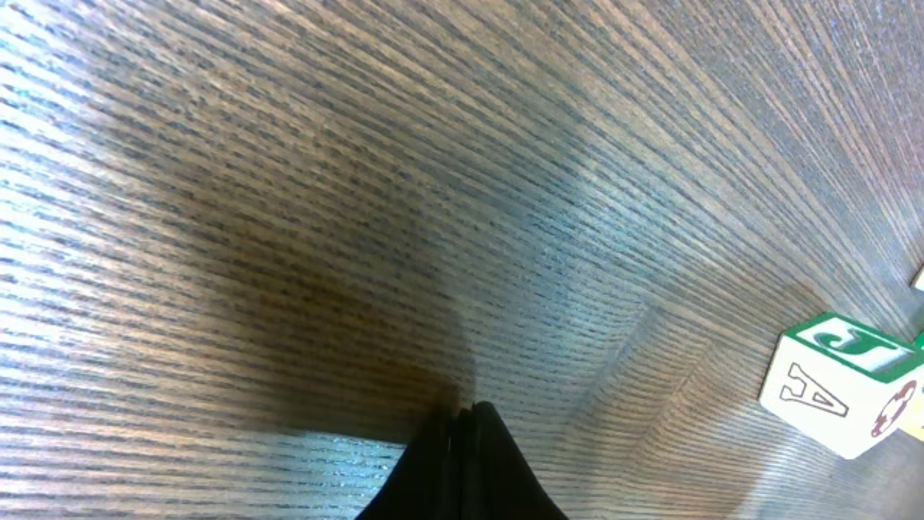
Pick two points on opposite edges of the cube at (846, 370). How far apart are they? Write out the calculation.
Physical span ≈ 4.1 cm
Opposite edges: (817, 439), (865, 326)
Apparent span = sqrt((865 - 817)^2 + (439 - 326)^2) = 123 px
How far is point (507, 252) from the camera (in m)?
0.088
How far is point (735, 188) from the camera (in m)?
0.113
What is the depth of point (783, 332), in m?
0.155
